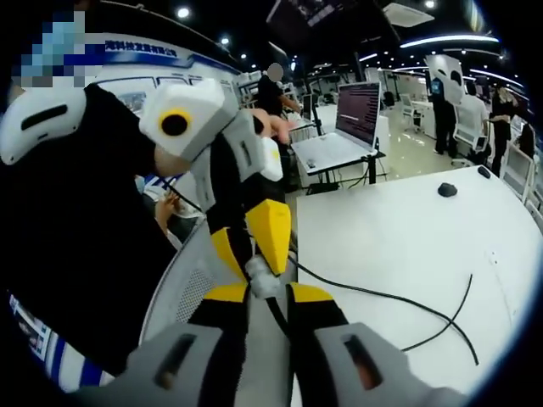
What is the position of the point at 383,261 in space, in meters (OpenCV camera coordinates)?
(0.272, 0.135, 0.353)

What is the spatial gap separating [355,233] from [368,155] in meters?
0.26

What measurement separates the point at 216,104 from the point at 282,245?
0.12 meters

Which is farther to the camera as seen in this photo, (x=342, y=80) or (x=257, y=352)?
(x=342, y=80)

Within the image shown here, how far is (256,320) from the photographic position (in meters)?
0.27

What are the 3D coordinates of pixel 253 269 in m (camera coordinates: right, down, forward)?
(-0.011, 0.042, 0.111)

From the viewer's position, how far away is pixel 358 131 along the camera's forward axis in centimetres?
56.7

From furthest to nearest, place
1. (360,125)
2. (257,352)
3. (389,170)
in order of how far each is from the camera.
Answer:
(389,170) > (360,125) > (257,352)

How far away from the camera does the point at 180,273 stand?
0.22m

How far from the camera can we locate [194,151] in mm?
153

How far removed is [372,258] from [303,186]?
1.69 meters

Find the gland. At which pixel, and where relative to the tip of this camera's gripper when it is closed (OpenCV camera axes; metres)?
(259, 276), offset (-0.011, -0.016, -0.018)

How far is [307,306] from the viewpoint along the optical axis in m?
0.08

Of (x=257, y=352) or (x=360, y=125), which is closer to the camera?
(x=257, y=352)

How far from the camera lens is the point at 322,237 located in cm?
48.3

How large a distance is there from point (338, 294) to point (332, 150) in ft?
1.61

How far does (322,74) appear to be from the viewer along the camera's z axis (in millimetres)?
4311

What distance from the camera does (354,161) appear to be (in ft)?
1.69

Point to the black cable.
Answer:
[382, 294]

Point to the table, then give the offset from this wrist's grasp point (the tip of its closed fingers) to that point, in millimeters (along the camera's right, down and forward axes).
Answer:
(407, 245), offset (352, 43, 232)
